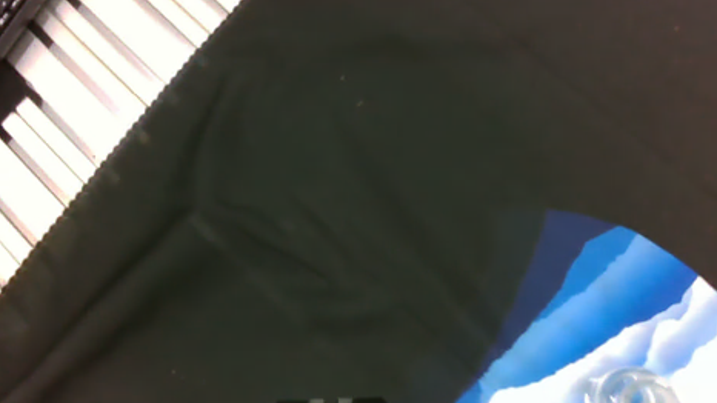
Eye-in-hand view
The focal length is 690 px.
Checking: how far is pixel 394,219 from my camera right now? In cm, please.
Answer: Roughly 53.2 cm
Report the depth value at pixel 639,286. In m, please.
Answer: Roughly 0.508 m
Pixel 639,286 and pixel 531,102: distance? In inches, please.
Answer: Roughly 6.3 in
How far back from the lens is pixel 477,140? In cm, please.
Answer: Roughly 54.4 cm
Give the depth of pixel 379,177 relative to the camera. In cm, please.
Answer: Roughly 54.1 cm
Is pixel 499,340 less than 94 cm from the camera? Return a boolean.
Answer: True
